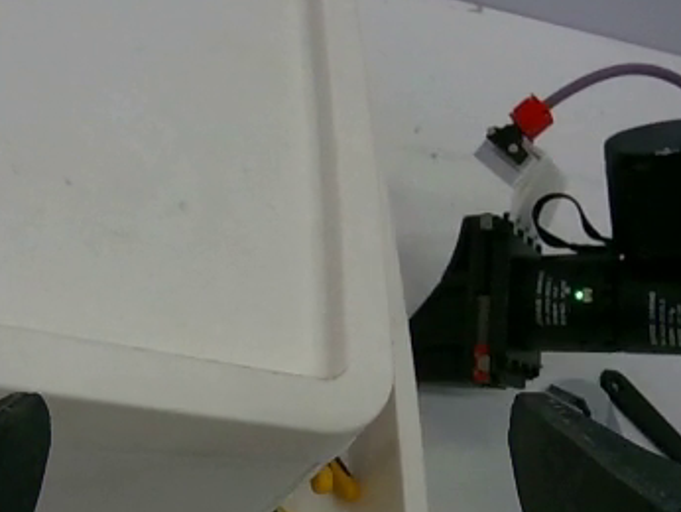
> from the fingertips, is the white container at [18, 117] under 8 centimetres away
no
